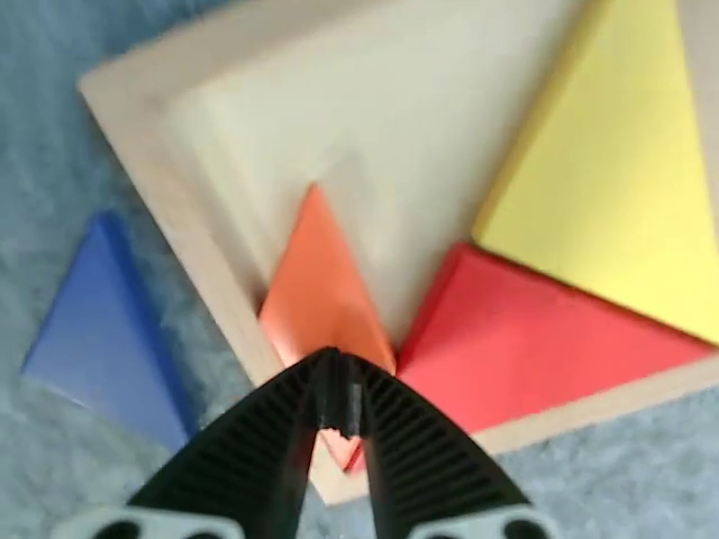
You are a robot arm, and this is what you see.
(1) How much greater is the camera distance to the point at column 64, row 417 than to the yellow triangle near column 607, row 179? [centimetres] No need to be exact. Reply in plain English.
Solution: by 3 cm
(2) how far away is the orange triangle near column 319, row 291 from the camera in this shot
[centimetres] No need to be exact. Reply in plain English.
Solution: 11 cm or so.
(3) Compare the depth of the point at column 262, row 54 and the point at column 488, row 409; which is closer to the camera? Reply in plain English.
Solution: Looks like the point at column 262, row 54.
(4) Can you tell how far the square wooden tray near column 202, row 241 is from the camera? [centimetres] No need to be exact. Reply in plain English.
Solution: Estimated at 11 cm.
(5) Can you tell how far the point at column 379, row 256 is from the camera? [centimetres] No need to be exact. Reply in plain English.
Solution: Depth: 12 cm.
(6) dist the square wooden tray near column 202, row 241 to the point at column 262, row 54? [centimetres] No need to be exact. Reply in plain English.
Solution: Around 4 cm.
